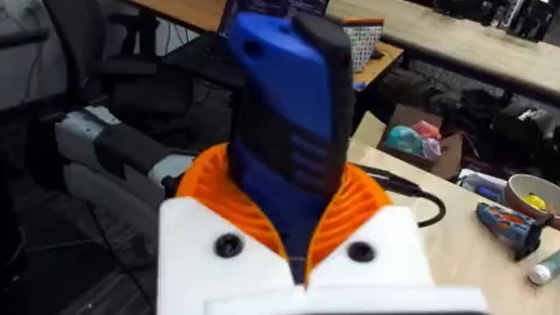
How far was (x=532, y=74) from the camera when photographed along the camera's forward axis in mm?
1863

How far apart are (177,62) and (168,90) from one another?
631mm

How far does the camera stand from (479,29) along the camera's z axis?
2412 mm

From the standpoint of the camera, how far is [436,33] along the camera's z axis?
2.17 meters

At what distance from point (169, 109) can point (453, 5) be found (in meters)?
2.00

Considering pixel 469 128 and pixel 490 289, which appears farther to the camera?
pixel 469 128

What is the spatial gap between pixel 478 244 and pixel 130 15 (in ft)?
5.64

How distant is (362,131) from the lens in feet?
3.73

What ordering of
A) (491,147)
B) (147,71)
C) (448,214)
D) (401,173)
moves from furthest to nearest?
(491,147) > (147,71) > (401,173) > (448,214)

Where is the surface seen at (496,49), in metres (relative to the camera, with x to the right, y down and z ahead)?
(1.198, -0.598, 2.116)

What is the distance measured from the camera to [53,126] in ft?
1.57

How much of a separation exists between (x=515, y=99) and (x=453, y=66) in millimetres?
1374

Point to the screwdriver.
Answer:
(292, 112)

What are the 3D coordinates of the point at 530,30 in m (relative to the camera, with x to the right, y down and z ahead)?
(1.608, -0.813, 2.445)

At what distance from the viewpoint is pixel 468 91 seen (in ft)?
9.05

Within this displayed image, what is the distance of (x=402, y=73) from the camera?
291.9 centimetres

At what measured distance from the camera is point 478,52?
2018mm

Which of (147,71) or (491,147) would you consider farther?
(491,147)
